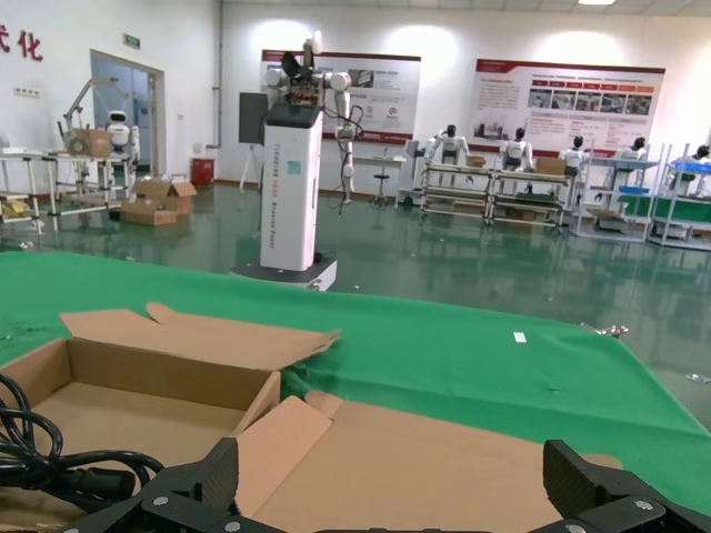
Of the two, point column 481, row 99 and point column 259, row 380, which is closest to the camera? Of point column 481, row 99 and point column 259, row 380, nearest the camera position is point column 259, row 380.
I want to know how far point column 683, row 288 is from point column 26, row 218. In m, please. Point column 683, row 288 and point column 26, row 218 are 6.02 meters apart.
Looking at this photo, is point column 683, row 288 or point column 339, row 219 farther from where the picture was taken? When point column 683, row 288 and point column 339, row 219 are compared by camera distance, the farther is point column 339, row 219.
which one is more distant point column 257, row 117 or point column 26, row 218 Out of point column 257, row 117 and point column 26, row 218, the one further from the camera is point column 257, row 117.
